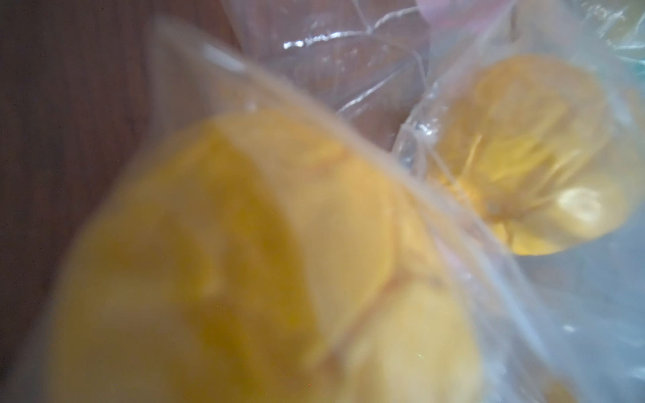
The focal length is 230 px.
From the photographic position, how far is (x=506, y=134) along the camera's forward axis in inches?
3.43

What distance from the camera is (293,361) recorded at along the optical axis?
0.306ft

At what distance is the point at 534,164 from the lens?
8.0cm

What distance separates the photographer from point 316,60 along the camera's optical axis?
0.258 feet

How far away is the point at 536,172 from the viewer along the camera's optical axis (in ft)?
0.258

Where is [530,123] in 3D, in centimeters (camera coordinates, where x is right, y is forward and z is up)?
(8.0, 8.5, 3.0)

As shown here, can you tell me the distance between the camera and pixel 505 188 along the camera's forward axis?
0.082 metres

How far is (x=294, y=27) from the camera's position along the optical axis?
7.3cm

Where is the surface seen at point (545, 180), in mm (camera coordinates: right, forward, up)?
(78, 77, 9)

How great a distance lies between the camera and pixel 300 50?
0.250 ft

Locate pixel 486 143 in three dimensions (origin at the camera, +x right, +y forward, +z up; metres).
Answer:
(0.067, 0.089, 0.024)

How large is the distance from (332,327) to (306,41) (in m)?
0.110

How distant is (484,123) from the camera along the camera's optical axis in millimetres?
89
